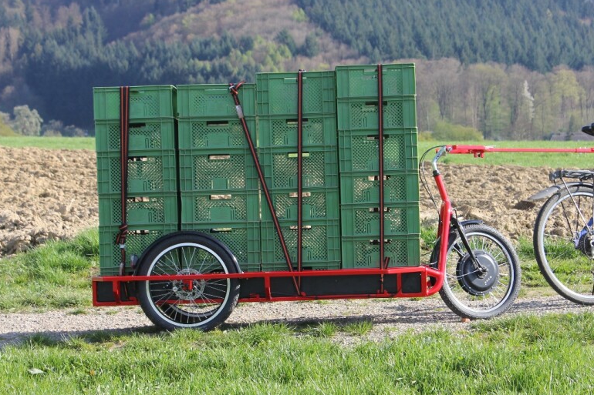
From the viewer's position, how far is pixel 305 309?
793cm

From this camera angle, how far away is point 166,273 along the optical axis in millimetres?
6969

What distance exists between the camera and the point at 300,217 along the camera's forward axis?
680cm

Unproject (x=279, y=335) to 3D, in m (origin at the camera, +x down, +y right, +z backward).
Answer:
(1.02, -0.13, -6.36)

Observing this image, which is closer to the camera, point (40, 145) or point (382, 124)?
point (382, 124)

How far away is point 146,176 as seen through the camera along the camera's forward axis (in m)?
6.92

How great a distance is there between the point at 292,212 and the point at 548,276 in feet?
7.58

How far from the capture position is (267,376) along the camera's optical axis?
5051 millimetres

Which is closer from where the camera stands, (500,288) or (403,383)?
(403,383)

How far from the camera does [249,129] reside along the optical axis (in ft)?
22.4

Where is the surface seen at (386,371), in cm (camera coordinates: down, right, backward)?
(102, 52, -500)

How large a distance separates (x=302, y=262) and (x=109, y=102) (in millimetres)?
1986

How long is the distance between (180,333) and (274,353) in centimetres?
130

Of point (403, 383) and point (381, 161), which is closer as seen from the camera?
point (403, 383)

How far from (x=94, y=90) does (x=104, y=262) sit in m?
1.37

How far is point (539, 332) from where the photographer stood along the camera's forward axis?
6.03m

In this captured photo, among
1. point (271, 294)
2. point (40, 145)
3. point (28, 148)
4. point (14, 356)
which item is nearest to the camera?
point (14, 356)

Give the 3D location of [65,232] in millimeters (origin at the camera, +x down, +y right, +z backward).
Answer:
(473, -3080, -11601)

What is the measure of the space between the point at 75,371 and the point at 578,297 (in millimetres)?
4289

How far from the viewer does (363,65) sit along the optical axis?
6.68 metres

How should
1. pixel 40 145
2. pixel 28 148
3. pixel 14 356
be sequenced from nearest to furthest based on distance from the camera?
1. pixel 14 356
2. pixel 28 148
3. pixel 40 145

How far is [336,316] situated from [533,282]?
7.89 ft

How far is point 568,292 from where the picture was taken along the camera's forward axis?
289 inches
